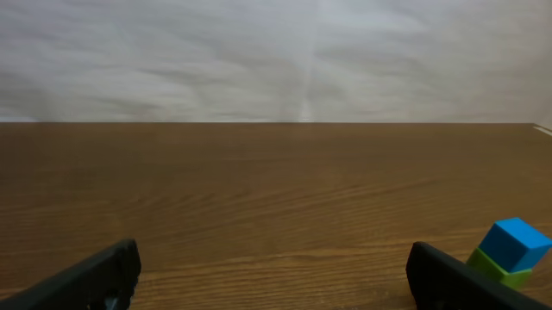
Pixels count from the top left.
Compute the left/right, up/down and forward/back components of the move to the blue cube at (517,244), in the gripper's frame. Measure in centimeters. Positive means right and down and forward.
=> (17.6, 7.5, 9.5)
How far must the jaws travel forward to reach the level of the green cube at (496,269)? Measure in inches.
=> 3.8
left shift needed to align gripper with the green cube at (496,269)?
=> no
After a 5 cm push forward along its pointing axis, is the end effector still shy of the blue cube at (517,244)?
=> yes
